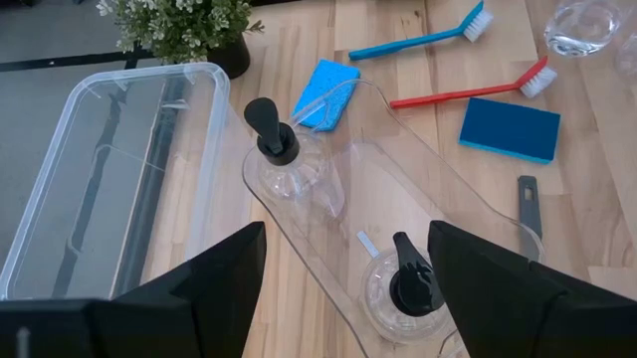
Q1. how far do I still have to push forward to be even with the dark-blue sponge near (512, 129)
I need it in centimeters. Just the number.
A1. 29.2

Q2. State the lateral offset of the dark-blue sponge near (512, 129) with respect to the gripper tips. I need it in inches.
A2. 8.7 to the right

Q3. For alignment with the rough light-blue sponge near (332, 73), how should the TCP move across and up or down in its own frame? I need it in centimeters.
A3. 0.6 to the right, 4.5 up

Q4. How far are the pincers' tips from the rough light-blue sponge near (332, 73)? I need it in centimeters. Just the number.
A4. 39.9

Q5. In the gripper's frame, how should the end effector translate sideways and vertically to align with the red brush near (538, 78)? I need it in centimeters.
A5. 25.2 to the right, 4.2 up

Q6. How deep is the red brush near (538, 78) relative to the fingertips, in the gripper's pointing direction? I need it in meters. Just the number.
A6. 0.310

